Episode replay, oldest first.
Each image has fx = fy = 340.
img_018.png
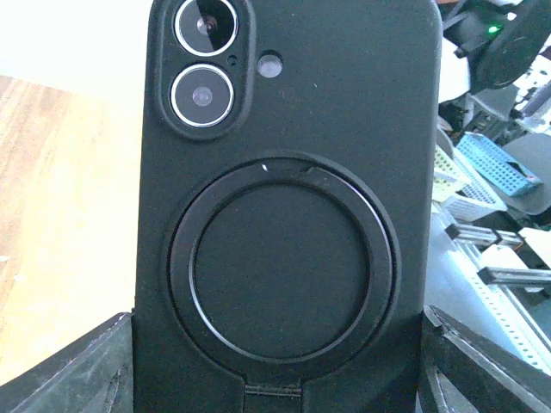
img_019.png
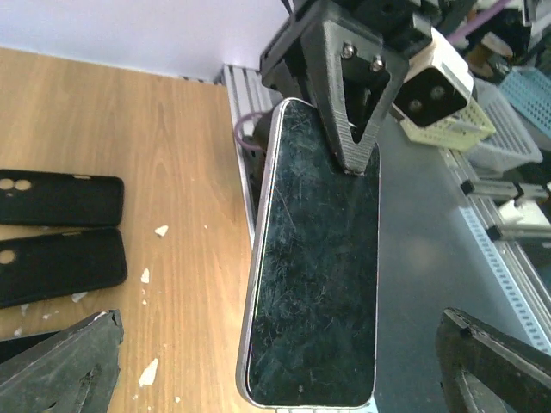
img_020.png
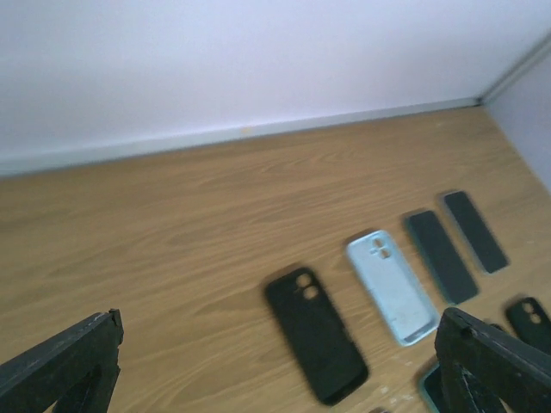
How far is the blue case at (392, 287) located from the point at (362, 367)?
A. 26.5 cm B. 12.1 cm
B. 12.1 cm
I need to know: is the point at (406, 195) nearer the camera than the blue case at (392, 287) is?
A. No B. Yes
A. No
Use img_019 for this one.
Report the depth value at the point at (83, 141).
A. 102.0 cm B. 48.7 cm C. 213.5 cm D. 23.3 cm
B. 48.7 cm
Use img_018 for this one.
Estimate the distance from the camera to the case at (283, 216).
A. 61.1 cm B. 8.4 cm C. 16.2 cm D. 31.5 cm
B. 8.4 cm
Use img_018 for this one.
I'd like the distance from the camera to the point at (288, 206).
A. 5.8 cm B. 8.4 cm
B. 8.4 cm
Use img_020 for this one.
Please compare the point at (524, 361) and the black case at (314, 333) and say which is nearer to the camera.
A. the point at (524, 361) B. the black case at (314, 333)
A. the point at (524, 361)
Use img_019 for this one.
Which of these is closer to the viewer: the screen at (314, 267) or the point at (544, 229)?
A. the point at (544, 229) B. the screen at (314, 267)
B. the screen at (314, 267)
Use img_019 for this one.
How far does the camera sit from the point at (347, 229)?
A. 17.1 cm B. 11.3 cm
A. 17.1 cm
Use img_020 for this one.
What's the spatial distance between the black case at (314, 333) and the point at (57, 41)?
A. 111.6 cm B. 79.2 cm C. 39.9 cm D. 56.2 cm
C. 39.9 cm
